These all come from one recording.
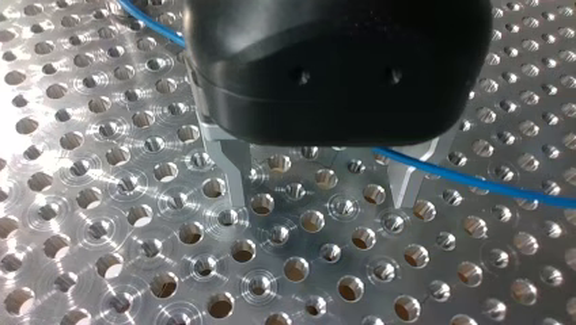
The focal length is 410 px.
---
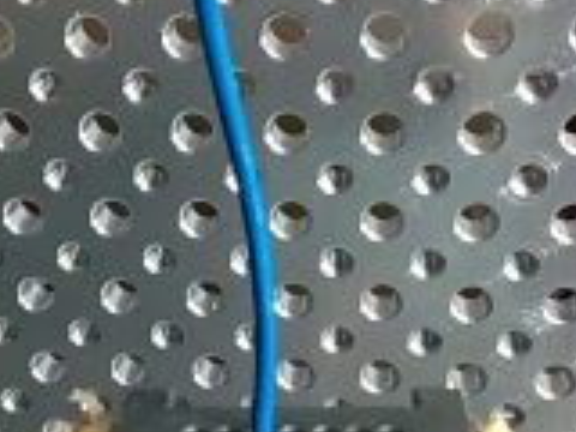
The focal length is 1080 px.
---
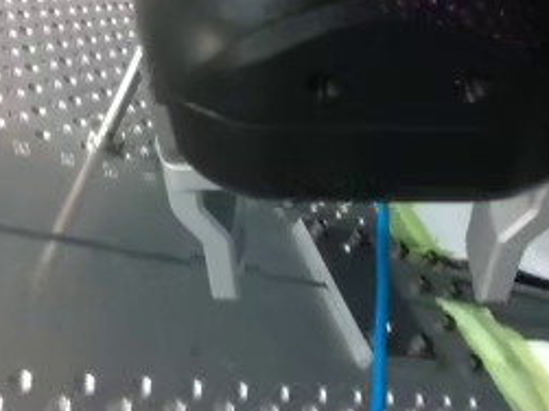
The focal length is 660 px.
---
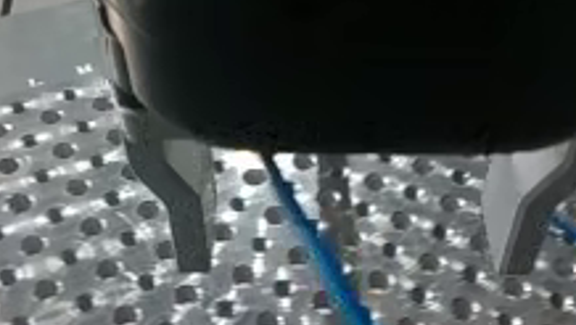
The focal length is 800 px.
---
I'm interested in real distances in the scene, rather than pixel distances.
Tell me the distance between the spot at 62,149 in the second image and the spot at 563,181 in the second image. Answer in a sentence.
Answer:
I'd say 10.6 centimeters.
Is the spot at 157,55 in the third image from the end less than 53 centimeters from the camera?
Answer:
yes
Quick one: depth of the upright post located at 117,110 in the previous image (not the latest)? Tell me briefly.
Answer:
Depth: 32.9 centimeters.
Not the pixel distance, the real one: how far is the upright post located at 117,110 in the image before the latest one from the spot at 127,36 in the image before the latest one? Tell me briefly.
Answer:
Roughly 14.5 centimeters in a straight line.
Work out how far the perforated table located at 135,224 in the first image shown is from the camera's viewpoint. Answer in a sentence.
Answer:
That's 15.1 centimeters.
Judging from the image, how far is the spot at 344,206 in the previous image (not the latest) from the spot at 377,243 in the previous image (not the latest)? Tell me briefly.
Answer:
Around 4.8 centimeters.
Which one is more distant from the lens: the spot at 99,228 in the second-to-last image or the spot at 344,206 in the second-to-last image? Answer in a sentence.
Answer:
The spot at 344,206 in the second-to-last image sits farther back.
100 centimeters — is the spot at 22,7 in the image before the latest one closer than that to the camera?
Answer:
yes
